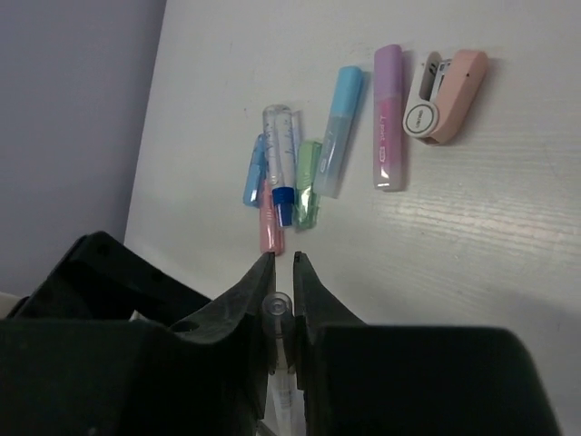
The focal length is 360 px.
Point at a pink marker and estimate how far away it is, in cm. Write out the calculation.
Location: (388, 172)
Edge pixels: (388, 45), (388, 190)
Apparent size = 190 - 45 = 145 px
Actual size: about 11.7 cm
Depth = focal length * actual size / apparent size = 360 * 11.7 / 145 = 29.0 cm
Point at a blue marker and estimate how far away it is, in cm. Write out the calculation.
Location: (349, 81)
Edge pixels: (324, 194), (353, 66)
Apparent size = sqrt((353 - 324)^2 + (194 - 66)^2) = 131 px
Actual size: about 11.6 cm
Depth = focal length * actual size / apparent size = 360 * 11.6 / 131 = 31.9 cm
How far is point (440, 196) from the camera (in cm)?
25.7
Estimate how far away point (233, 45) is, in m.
0.499
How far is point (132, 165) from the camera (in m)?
0.768
